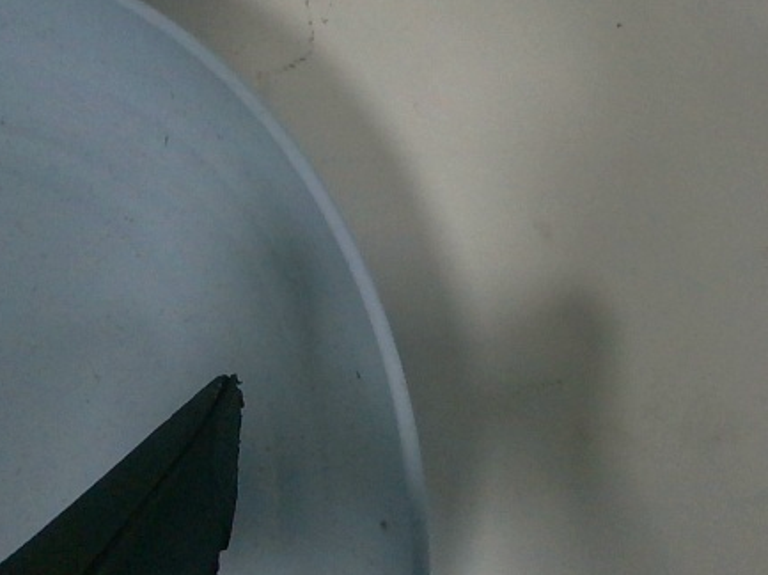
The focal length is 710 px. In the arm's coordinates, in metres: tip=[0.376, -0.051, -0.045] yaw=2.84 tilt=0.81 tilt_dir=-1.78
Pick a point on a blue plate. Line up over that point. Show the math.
Blue plate: at (105, 235)
Going straight down, the gripper lands at: (498, 391)
Gap right in the image ≈ -0.075 m
Gap up in the image ≈ 0.028 m
Image right, in the arm's axes = (cos(yaw), sin(yaw)) = (cos(2.84), sin(2.84)) = (-0.955, 0.297)
Image up, in the arm's axes = (-sin(yaw), cos(yaw)) = (-0.297, -0.955)
Move = gap right × image right + gap up × image up = -0.075 × (-0.955, 0.297) + 0.028 × (-0.297, -0.955) = (0.063, -0.049) m
Goal = tip + move = (0.376, -0.051) + (0.063, -0.049) = (0.439, -0.100) m
Distance to move = √(0.063² + (-0.049)²) = 0.080 m
Already lined up (within 0.02 m)? 0.080 ≥ 0.02, so no
